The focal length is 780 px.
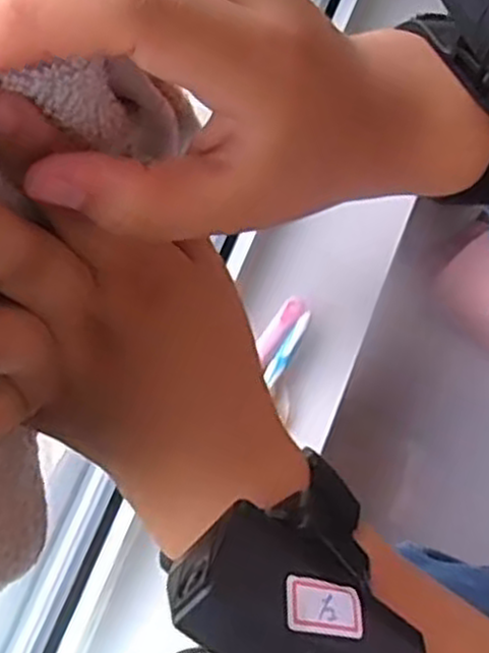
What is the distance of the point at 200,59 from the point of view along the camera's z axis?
0.162 metres

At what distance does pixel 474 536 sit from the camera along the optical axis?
0.912 m

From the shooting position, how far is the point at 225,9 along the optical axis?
165 millimetres

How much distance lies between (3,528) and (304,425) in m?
0.385

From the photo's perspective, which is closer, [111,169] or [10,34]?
[10,34]

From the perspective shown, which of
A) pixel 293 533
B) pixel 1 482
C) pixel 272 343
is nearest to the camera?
pixel 293 533

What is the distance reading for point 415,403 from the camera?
111.7 cm

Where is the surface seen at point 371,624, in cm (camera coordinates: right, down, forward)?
(3.5, 8.1, 22.0)

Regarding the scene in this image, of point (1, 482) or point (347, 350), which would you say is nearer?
point (1, 482)

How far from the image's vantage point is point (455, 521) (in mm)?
946

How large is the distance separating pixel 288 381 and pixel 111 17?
49.3 centimetres

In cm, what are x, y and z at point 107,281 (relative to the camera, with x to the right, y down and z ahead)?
(-4.0, -1.4, 23.1)

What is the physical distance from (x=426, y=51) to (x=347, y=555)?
15.7 centimetres

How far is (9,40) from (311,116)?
2.96 inches

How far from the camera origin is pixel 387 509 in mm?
1093

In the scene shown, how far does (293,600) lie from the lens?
209 millimetres

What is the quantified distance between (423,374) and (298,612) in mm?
932

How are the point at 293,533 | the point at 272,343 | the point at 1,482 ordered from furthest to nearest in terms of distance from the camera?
the point at 272,343 → the point at 1,482 → the point at 293,533

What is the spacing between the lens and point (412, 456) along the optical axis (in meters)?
1.077

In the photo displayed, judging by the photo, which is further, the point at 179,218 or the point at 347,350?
the point at 347,350

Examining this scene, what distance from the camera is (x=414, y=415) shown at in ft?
3.644

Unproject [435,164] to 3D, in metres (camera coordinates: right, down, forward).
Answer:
(0.059, -0.050, 0.235)

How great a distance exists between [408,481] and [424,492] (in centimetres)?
4.4
